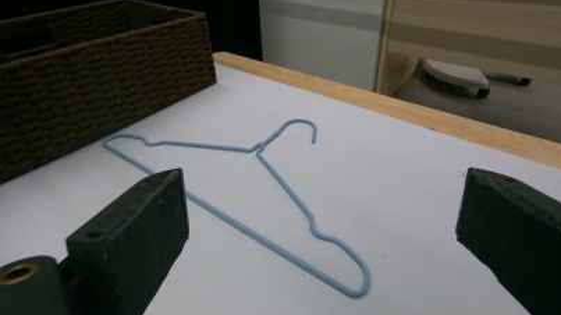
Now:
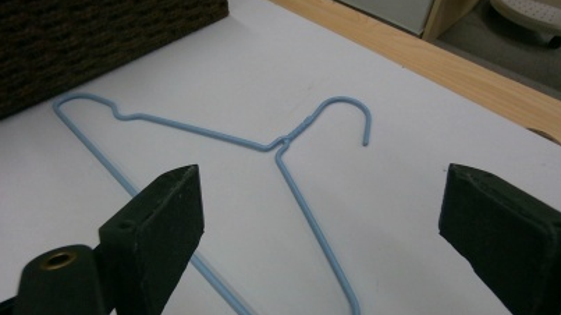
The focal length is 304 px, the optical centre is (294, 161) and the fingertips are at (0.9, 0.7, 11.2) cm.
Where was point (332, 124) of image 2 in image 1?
[291, 134]
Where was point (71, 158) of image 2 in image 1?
[120, 170]
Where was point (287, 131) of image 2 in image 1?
[262, 140]
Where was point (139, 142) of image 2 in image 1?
[165, 156]
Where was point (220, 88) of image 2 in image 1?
[215, 122]
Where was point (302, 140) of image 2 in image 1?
[273, 144]
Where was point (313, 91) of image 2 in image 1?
[278, 118]
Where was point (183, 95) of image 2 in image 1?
[190, 129]
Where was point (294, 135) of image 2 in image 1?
[267, 142]
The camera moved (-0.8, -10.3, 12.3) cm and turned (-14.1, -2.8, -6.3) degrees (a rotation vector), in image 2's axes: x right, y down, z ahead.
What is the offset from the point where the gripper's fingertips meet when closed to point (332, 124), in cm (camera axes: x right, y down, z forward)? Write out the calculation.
Match in image 1: (291, 134)
Lens distortion: small
Corrected for the turn = (291, 134) rotated by (14.1, 2.8, 6.3) degrees = (314, 56)
Parallax in y = 56 - 124 = -68 px
Pixels from centre = 56 - 161 = -105 px
Depth = (focal length * move down - pixels from centre * move ahead) / parallax = (304 * (-10.3) - (-105) * 12.3) / (-68) = (-3131.2 - (-1291.5)) / (-68) = -1839.7 / (-68) = 27.1 cm
Right of the camera = (x - centre x) * depth / focal length = (332 - 294) * 27.1 / 304 = 3.4 cm
Down from the camera = (y - centre y) * depth / focal length = (124 - 161) * 27.1 / 304 = -3.3 cm
Offset = (right, down, depth) - fingertips = (3.4, -3.3, 27.1) - (0.9, 0.7, 11.2) = (2.5, -4.0, 15.9) cm
Between the fingers? no
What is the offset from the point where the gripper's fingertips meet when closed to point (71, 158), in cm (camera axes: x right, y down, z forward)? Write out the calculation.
Match in image 1: (120, 170)
Lens distortion: small
Corrected for the turn = (120, 170) rotated by (14.1, 2.8, 6.3) degrees = (138, 76)
Parallax in y = 76 - 158 = -82 px
Pixels from centre = 76 - 161 = -85 px
Depth = (focal length * move down - pixels from centre * move ahead) / parallax = (304 * (-10.3) - (-85) * 12.3) / (-82) = (-3131.2 - (-1045.5)) / (-82) = -2085.7 / (-82) = 25.4 cm
Right of the camera ≈ -18.9 cm
Down from the camera ≈ -0.3 cm
Offset = (right, down, depth) - fingertips = (-18.9, -0.3, 25.4) - (0.9, 0.7, 11.2) = (-19.8, -1.0, 14.2) cm
Between the fingers? no
